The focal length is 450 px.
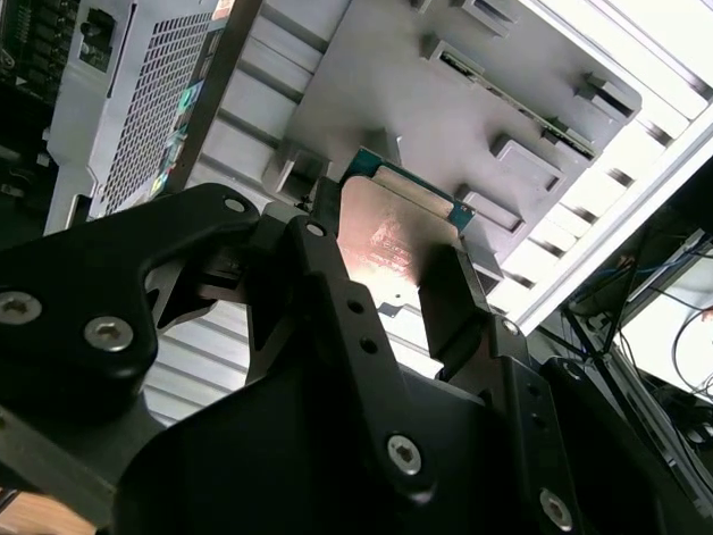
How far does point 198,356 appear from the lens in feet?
1.547

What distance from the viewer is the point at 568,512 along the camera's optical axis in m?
0.068

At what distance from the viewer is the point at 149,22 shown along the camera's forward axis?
17.0cm

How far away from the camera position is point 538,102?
0.326 m

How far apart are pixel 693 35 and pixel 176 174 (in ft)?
1.254

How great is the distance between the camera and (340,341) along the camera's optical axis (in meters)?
0.076

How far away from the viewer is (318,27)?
0.306 meters

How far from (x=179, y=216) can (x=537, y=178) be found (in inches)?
12.43

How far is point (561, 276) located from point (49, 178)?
43.3cm

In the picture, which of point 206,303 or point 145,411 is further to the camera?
point 206,303

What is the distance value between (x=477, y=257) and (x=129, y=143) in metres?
0.263

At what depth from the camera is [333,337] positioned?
3.05 inches

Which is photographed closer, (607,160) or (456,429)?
(456,429)

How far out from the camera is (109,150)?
19.6 cm

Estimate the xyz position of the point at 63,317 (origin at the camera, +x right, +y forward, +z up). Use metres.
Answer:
(-0.041, 0.062, -0.007)

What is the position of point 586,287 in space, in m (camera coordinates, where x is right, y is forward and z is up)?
(0.705, 1.375, -0.063)

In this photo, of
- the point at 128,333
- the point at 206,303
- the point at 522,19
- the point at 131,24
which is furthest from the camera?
the point at 522,19

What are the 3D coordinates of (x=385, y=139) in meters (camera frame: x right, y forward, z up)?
(0.021, 0.327, 0.093)

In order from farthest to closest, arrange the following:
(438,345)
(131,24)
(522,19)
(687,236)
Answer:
(687,236)
(522,19)
(131,24)
(438,345)

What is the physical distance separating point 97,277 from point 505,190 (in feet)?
1.113

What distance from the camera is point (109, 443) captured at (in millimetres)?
61

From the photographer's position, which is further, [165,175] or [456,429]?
[165,175]

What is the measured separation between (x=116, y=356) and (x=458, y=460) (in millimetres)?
55
